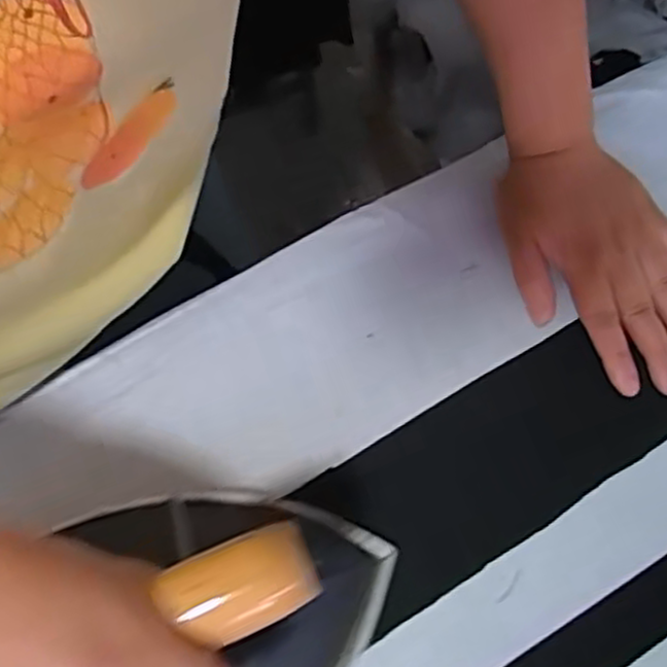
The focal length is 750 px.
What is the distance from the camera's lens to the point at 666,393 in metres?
0.39

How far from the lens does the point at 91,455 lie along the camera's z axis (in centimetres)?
41.6

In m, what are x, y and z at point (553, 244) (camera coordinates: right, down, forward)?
(0.128, -0.052, 0.414)

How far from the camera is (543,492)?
1.257 ft

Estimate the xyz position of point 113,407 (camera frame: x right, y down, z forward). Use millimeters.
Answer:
(-115, 38, 429)

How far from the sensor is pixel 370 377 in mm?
415

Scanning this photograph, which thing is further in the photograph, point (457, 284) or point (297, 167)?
point (297, 167)

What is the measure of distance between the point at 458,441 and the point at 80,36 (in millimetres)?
267

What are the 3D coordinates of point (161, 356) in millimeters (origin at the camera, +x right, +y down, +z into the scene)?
(-93, 11, 438)

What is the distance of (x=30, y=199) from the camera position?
0.27 meters

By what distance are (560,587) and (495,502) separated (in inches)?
1.98

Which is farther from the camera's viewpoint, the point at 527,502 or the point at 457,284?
the point at 457,284

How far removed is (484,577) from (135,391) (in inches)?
8.29

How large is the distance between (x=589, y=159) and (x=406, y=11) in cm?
67.2

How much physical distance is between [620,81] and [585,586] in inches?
13.23

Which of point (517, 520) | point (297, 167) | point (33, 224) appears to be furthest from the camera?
point (297, 167)

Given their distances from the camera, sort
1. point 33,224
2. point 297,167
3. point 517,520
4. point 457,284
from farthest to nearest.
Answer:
1. point 297,167
2. point 457,284
3. point 517,520
4. point 33,224

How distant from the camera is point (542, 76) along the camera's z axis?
385mm

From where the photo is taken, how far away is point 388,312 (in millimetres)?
433

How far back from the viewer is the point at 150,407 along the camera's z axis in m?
0.43

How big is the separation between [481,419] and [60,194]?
23.1 centimetres

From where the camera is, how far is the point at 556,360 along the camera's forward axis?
40.1 centimetres
